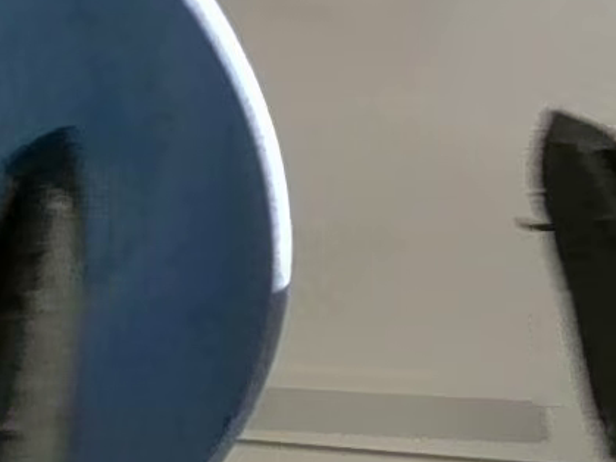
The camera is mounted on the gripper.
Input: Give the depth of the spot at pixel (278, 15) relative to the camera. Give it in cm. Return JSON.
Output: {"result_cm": 23.4}
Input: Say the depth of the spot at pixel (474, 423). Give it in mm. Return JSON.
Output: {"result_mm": 325}
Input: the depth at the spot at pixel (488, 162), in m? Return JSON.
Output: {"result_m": 0.247}
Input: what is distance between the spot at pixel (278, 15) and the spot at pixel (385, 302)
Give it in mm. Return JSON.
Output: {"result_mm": 101}
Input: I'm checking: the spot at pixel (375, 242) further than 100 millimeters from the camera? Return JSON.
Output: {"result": true}
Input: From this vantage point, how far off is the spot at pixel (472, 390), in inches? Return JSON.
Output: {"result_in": 12.3}
